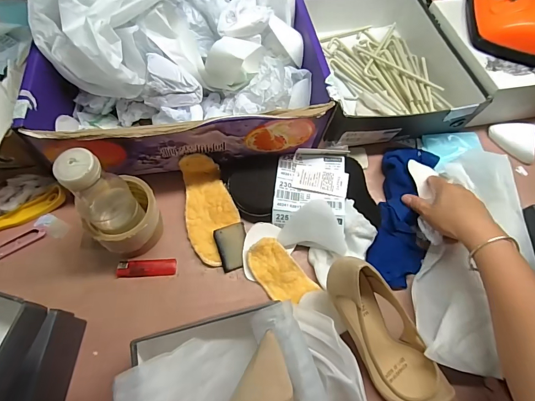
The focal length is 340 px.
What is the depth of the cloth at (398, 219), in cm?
51.6
